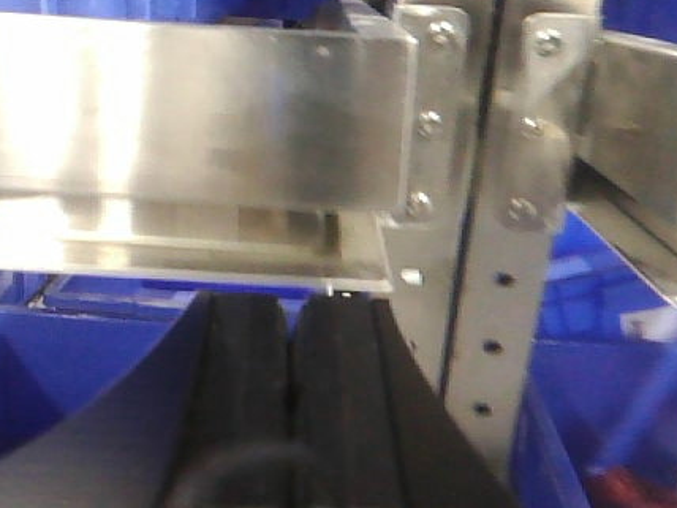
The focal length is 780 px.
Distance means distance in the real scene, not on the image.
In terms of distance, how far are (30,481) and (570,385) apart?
956mm

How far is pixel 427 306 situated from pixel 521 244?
0.066 meters

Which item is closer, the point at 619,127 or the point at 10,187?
the point at 10,187

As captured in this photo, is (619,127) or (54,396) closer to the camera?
(619,127)

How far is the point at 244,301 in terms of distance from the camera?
0.113 meters

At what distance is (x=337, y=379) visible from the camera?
0.304 ft

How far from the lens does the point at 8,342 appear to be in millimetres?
864

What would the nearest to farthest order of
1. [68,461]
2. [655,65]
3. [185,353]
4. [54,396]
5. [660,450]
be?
[68,461] < [185,353] < [655,65] < [54,396] < [660,450]

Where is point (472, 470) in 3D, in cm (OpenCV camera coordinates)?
(1.3, 2.1, 7.9)

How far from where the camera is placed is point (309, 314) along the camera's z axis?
108 mm

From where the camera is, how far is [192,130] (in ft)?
0.959

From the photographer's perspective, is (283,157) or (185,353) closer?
(185,353)

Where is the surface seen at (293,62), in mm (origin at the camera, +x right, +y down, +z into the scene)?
(-17, -71, 284)

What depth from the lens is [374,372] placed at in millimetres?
95

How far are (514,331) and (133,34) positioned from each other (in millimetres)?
310

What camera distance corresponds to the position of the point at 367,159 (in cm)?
29.9

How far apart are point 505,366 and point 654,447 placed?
570 millimetres

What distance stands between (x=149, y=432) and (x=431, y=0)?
1.181 ft

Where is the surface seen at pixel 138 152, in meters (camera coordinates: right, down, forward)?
(-0.077, -0.039, 0.295)

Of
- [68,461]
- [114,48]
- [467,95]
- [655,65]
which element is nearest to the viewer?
[68,461]

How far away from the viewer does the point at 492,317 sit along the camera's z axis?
487 millimetres

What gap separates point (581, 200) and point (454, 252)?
7.5cm

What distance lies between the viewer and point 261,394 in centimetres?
9.0
